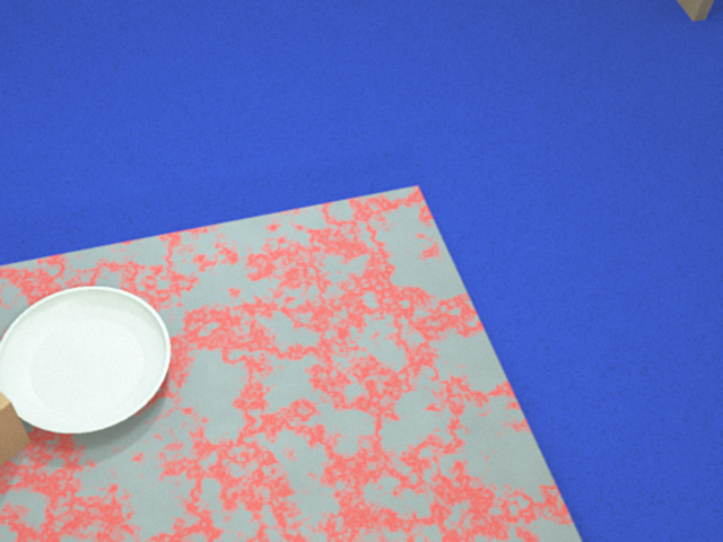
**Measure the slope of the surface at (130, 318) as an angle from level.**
27 deg

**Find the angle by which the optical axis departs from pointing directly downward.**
36 deg

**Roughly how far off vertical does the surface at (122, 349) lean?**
90 deg

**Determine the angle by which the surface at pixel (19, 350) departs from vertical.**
60 deg

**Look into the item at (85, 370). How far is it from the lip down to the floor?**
2.1cm

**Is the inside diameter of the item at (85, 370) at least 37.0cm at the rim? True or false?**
False

